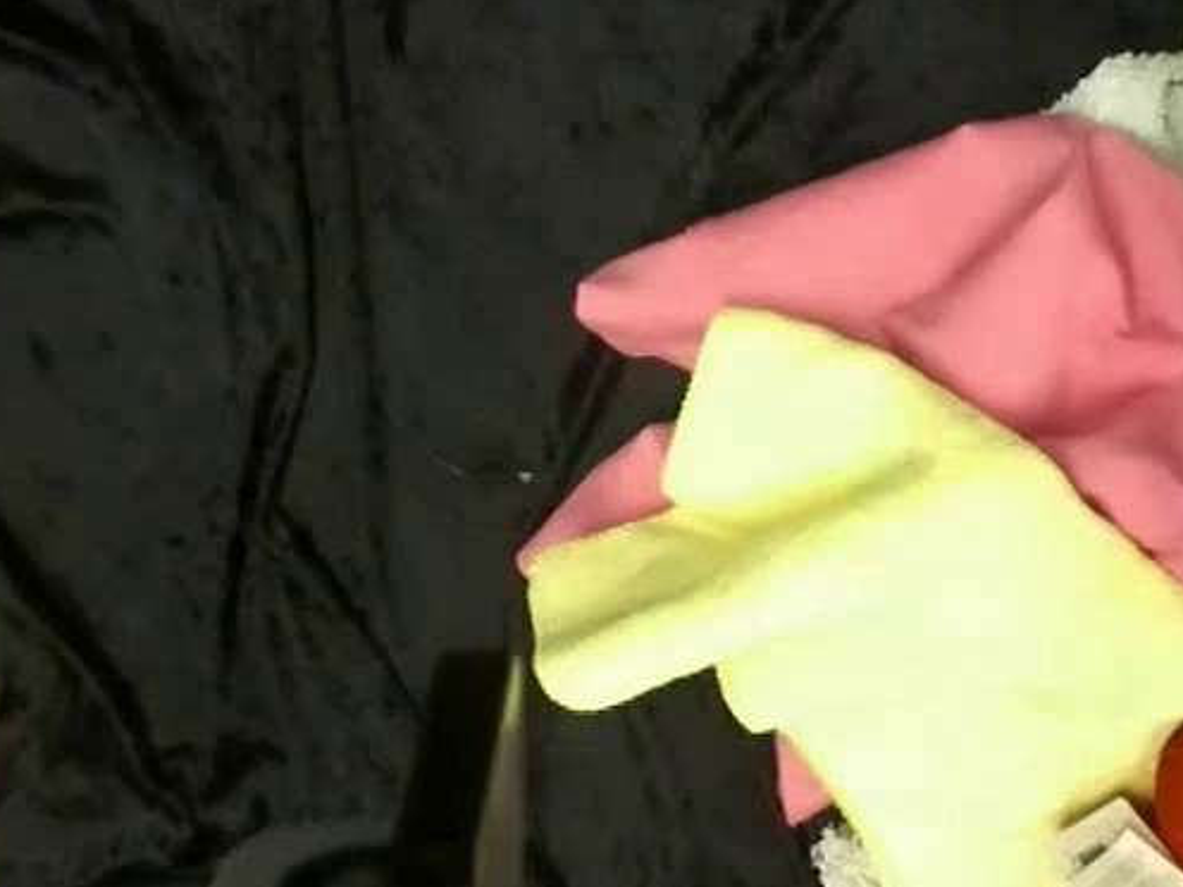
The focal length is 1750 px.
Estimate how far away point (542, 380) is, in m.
0.63
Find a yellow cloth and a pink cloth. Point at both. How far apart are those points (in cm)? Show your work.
Yellow cloth: pixel (936, 628), depth ≈ 49.4 cm
Pink cloth: pixel (1010, 253), depth ≈ 47.7 cm
Gap in the image plane ≈ 10.5 cm
Depth gap = 49.4 - 47.7 = 1.7 cm
Total distance = √(gap in the image plane² + depth gap²) = √(10.5² + 1.7²) = 10.6 cm
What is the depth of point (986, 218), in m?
0.49
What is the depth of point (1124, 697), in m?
0.50
